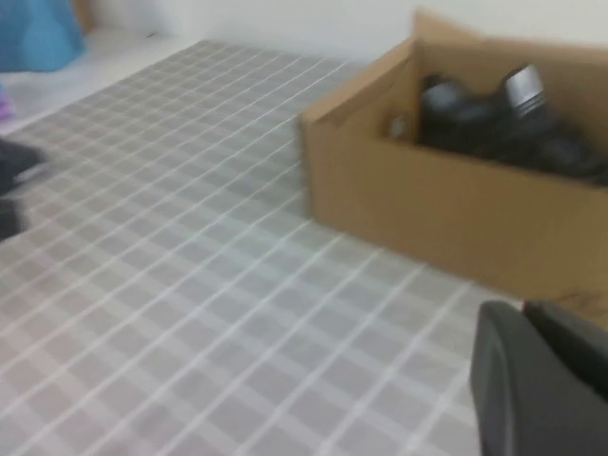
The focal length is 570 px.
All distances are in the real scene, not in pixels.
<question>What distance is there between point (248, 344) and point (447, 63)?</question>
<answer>The 3D distance between point (248, 344) and point (447, 63) comes to 387mm.</answer>
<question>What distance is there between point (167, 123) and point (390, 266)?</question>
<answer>The 3D distance between point (167, 123) and point (390, 266) comes to 469mm.</answer>
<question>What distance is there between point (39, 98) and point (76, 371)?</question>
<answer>The 3D distance between point (39, 98) and point (76, 371) comes to 686mm.</answer>
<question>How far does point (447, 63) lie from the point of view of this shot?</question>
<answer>From the viewpoint of this photo, point (447, 63) is 643mm away.</answer>
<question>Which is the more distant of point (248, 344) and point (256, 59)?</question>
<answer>Comparing point (248, 344) with point (256, 59), the object at greater depth is point (256, 59).</answer>
